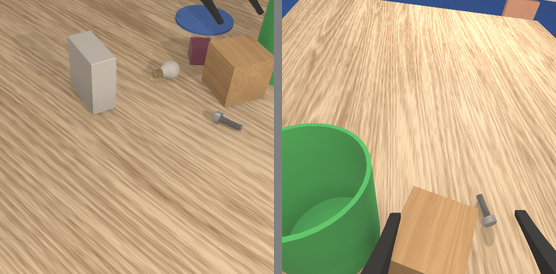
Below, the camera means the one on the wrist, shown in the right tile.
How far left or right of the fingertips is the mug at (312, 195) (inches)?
Left by 5.4 in.

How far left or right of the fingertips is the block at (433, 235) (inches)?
Left by 0.7 in.

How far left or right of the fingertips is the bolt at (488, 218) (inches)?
Right by 1.6 in.

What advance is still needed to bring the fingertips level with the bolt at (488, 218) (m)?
About 0.081 m.

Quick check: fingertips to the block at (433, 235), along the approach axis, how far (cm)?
About 2.1 cm.

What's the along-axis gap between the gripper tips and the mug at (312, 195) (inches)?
About 2.9 in.

